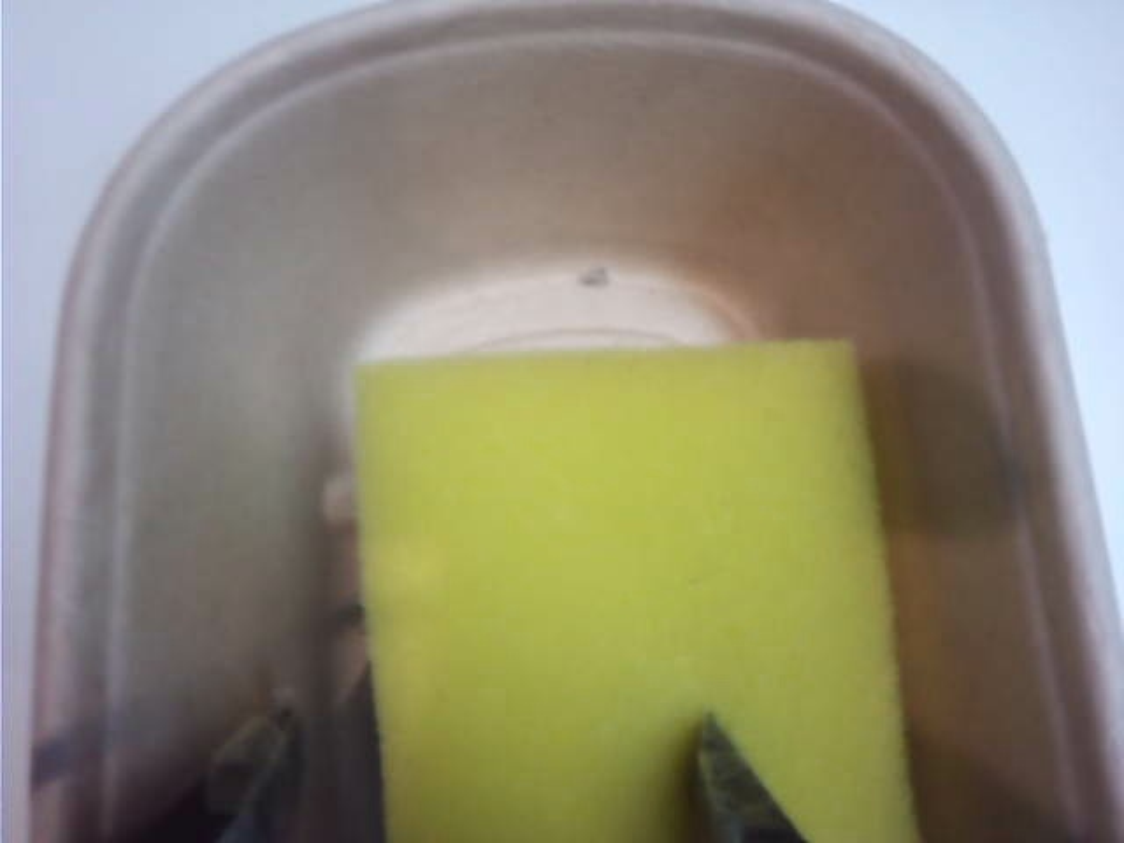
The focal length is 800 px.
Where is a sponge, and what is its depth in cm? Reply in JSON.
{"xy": [622, 545], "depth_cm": 9.8}
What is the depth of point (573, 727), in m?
0.094
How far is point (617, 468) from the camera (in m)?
0.100
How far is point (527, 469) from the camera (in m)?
0.100
